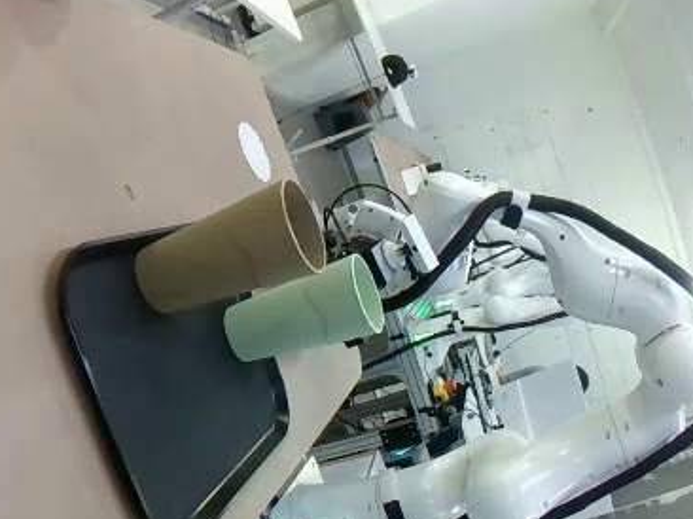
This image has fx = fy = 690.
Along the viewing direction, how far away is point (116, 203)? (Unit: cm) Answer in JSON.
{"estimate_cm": 61.2}
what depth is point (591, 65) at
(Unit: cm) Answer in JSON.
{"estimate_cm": 466.9}
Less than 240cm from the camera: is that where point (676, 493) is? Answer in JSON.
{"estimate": false}
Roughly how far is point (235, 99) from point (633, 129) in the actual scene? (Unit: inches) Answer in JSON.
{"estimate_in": 168.9}
